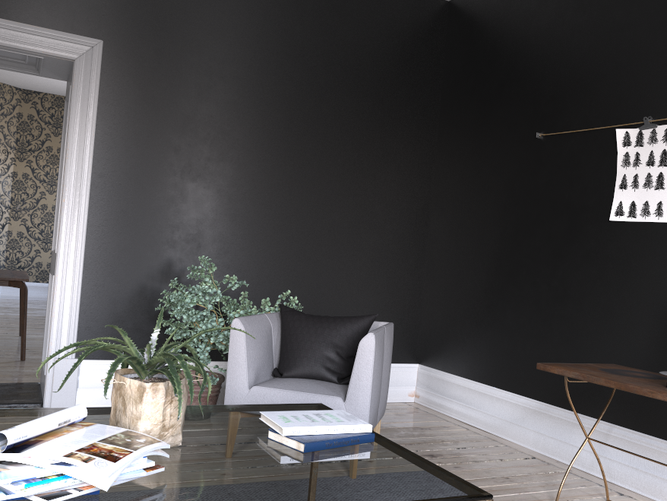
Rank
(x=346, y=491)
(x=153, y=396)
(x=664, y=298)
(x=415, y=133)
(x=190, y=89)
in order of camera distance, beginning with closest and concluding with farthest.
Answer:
1. (x=346, y=491)
2. (x=153, y=396)
3. (x=664, y=298)
4. (x=190, y=89)
5. (x=415, y=133)

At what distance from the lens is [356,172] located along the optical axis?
18.3 feet

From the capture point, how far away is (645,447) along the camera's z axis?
3681mm

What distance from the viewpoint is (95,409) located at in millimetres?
2308

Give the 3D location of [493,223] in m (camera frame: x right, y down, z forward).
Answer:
(1.22, -0.21, 5.10)

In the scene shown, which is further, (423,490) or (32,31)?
(32,31)

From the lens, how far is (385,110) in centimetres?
568

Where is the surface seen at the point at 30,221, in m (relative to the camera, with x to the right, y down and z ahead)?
(-5.69, -0.54, 12.83)

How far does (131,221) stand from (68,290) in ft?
2.07

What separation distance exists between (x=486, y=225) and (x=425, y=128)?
3.82ft

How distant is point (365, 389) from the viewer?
11.2ft

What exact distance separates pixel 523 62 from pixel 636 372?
2.58m

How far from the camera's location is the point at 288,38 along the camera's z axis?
209 inches

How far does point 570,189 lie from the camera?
4.40m

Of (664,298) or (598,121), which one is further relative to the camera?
(598,121)

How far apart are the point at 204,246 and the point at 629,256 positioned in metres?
2.93

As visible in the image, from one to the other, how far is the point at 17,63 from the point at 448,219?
3.51 metres

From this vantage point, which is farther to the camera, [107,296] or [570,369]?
[107,296]

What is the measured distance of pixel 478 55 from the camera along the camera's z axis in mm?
5458

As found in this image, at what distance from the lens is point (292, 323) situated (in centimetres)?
392

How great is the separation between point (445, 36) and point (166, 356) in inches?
188

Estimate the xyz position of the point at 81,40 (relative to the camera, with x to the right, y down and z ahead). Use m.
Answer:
(-1.70, -1.42, 4.64)

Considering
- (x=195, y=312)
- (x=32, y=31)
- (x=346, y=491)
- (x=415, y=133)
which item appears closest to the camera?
(x=346, y=491)
